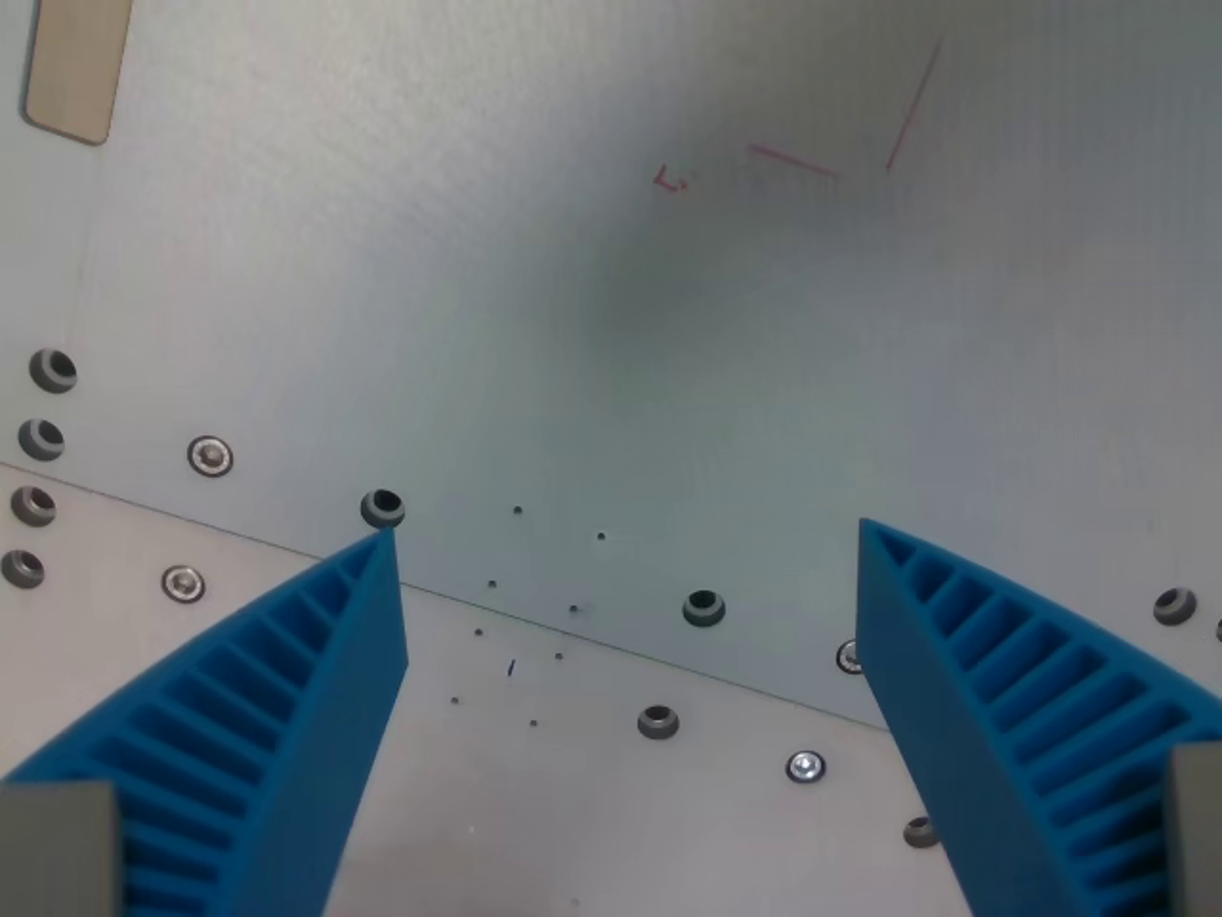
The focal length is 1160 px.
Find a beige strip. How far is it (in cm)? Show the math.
Location: (77, 65)
Edges: (30, 62), (119, 73)
Span in pixels = sqrt((119 - 30)^2 + (73 - 62)^2) = 90 px
Actual span ≈ 3.1 cm
Distance from the camera = focal length * actual span / span in pixels = 1160 * 3.1 / 90 = 40.0 cm
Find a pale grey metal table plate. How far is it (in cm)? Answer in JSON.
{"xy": [573, 285], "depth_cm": 43.3}
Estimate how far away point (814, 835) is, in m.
0.533
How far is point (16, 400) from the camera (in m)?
0.452
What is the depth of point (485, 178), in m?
0.418
